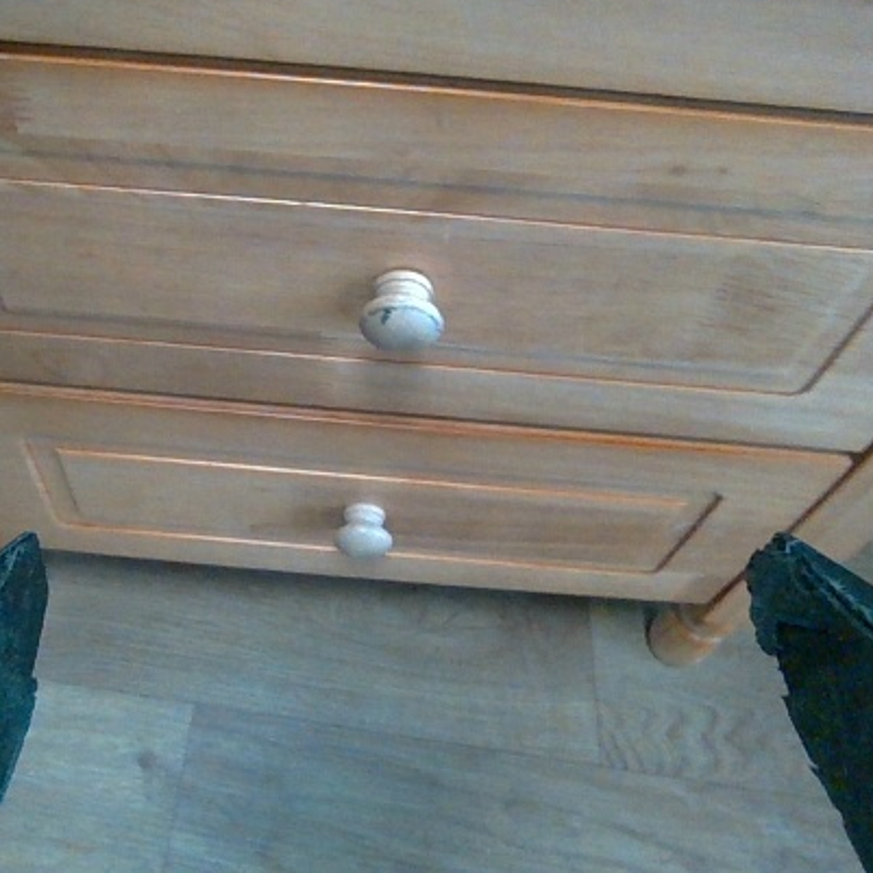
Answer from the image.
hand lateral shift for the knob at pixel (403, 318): right 1.8 centimetres
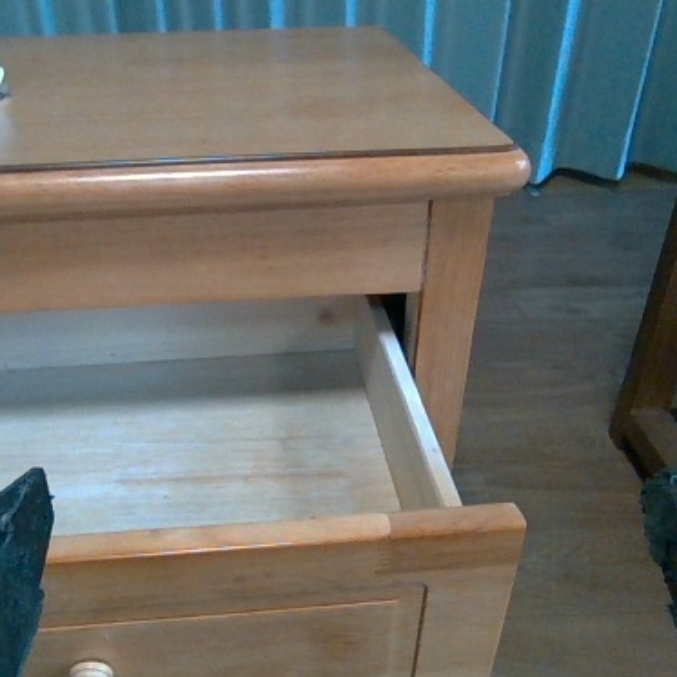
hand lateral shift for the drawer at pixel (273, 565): left 1.0 centimetres
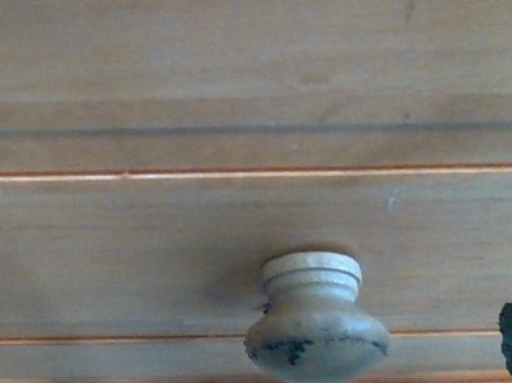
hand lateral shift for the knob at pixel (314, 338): right 1.3 centimetres
